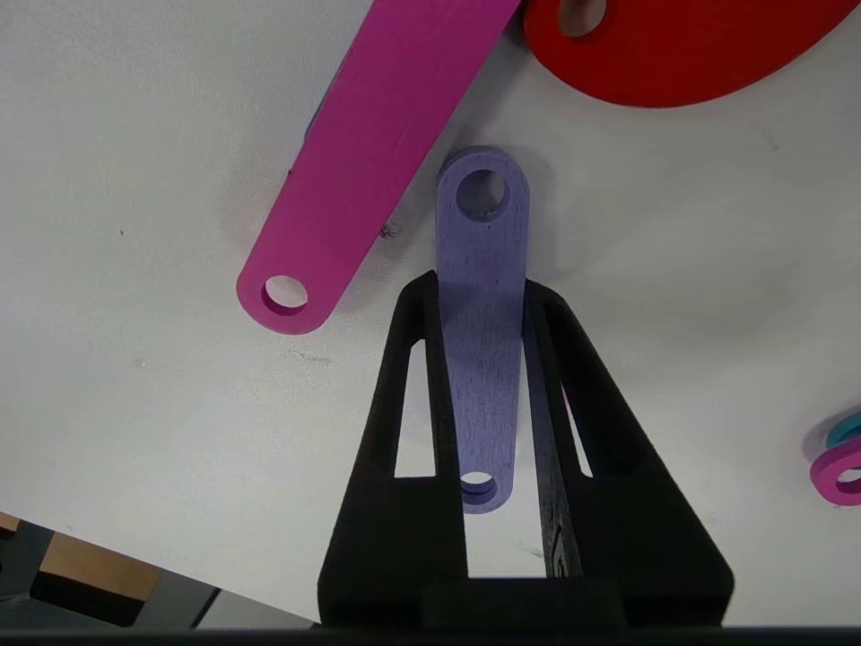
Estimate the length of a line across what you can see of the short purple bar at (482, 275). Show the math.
Actual size ≈ 8.0 cm
Edges: (482, 145), (482, 513)
Size in pixels = 513 - 145 = 368 px
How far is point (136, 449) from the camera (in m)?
0.16
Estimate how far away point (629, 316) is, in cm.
13.2
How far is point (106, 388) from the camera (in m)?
0.15
